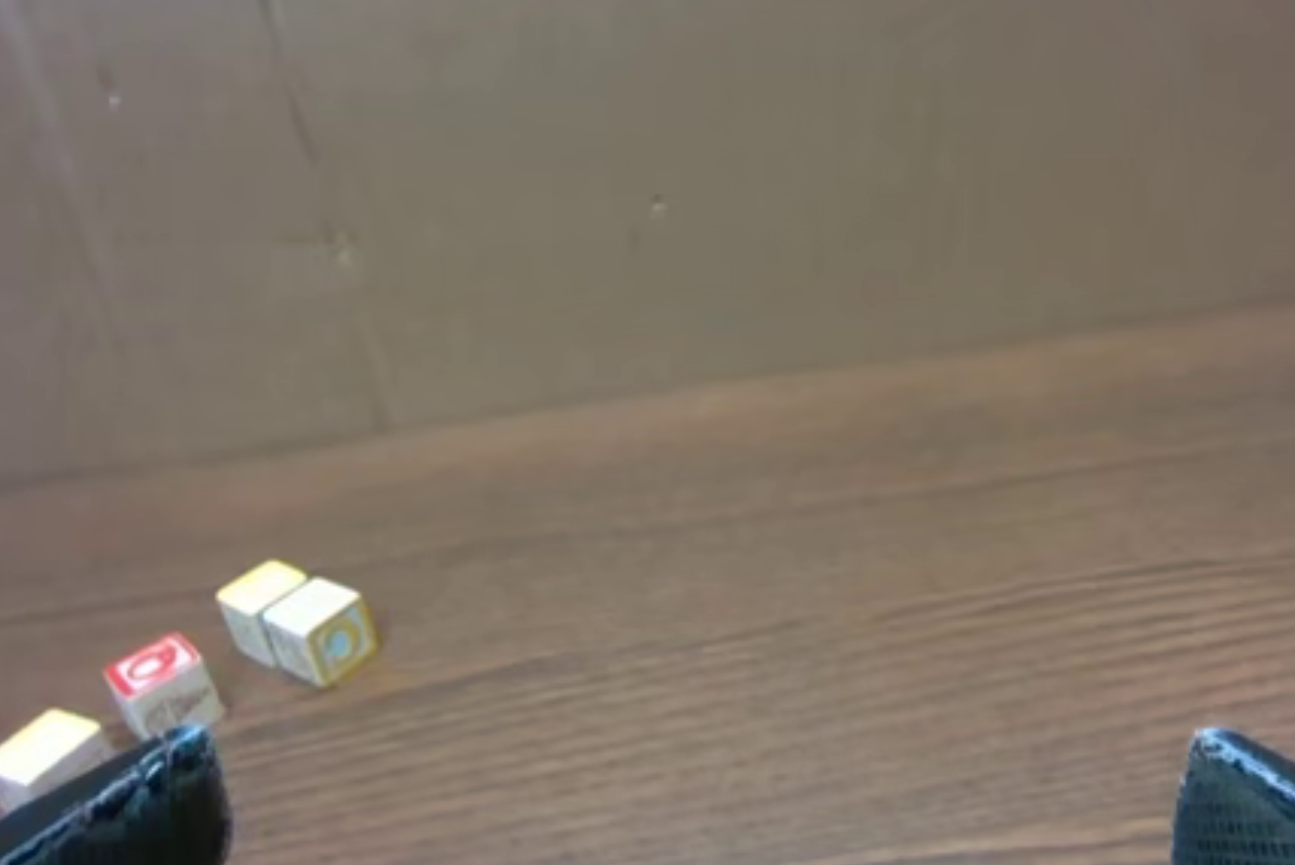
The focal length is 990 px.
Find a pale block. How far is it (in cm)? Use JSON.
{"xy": [322, 632], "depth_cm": 40.3}
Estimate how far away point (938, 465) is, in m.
0.504
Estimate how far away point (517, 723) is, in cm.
37.3
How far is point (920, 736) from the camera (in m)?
0.340
